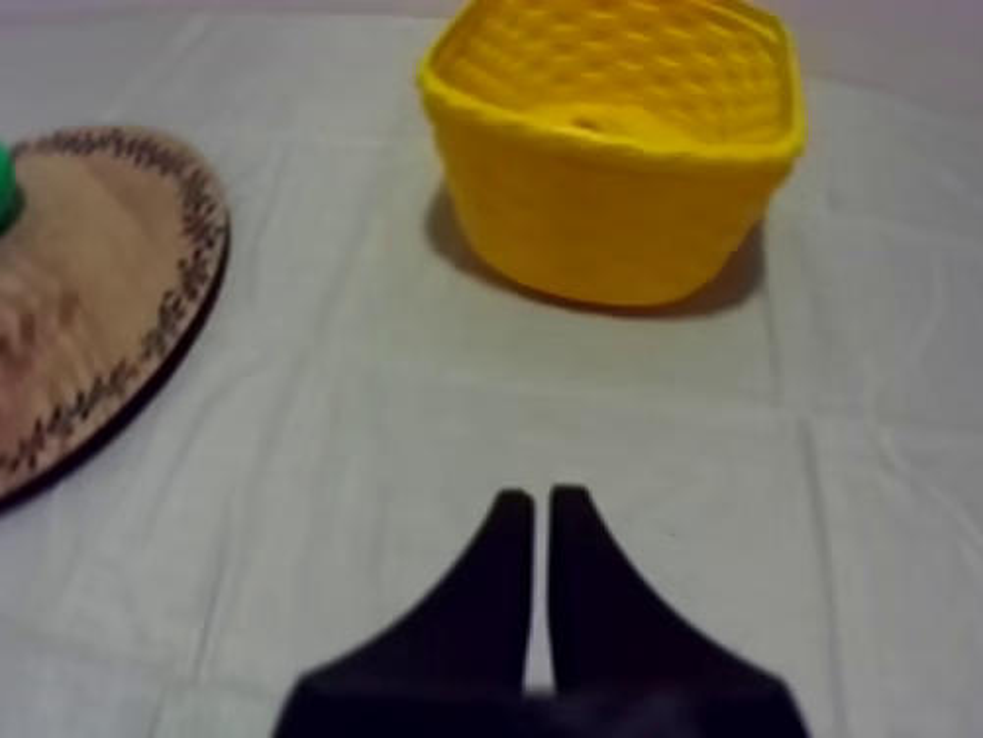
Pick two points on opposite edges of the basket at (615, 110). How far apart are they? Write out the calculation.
Real size ≈ 15.5 cm
Opposite edges: (442, 153), (797, 153)
Size in the image = 797 - 442 = 355 px
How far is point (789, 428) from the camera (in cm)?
33.7
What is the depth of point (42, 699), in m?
0.213
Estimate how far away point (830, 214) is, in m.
0.453
